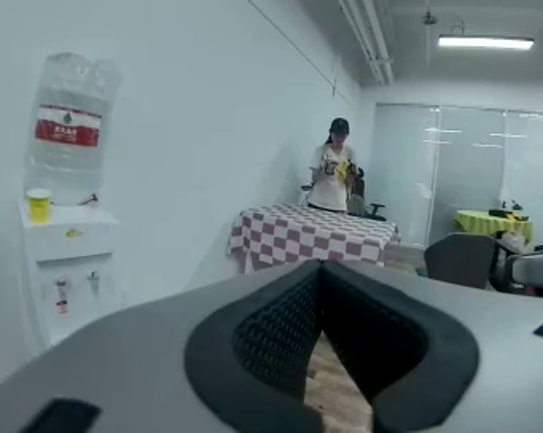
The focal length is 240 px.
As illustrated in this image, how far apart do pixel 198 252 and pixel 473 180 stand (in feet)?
12.253

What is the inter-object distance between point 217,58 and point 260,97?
46.2 centimetres

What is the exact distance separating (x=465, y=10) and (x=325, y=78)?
2.266 metres

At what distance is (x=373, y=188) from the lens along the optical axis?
3.687 metres

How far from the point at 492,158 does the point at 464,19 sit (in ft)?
7.052

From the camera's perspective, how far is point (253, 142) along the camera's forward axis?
164.3 centimetres

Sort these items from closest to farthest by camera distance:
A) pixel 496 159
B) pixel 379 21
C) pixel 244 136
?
pixel 244 136, pixel 379 21, pixel 496 159

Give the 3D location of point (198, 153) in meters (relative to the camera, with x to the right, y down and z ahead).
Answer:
(-0.410, -0.330, 1.296)

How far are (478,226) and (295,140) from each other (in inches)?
92.23

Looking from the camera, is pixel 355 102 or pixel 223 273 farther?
pixel 355 102

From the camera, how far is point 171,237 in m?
1.297

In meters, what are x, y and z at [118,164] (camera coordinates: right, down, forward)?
(-0.661, -0.186, 0.967)

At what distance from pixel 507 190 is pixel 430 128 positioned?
1.553 metres

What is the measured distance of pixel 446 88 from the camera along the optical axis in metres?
2.791

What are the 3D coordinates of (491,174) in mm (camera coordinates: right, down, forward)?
(3239, -426, 2668)

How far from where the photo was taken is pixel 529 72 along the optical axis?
6.439 ft

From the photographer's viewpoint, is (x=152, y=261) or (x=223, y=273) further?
(x=223, y=273)

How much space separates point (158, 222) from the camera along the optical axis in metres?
1.207

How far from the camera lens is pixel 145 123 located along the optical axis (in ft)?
3.288

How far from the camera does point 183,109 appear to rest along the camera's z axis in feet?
3.722

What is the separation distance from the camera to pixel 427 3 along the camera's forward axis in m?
1.438

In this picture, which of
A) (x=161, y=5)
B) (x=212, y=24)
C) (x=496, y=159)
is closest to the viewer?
(x=161, y=5)
